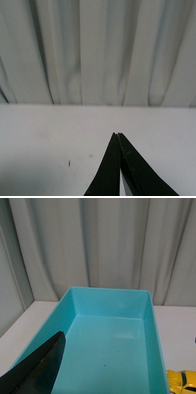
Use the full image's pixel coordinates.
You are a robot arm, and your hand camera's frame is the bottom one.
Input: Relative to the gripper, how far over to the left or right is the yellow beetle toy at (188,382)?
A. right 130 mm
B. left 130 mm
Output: A.
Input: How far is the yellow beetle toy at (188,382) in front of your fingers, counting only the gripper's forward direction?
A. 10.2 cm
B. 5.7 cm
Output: A.
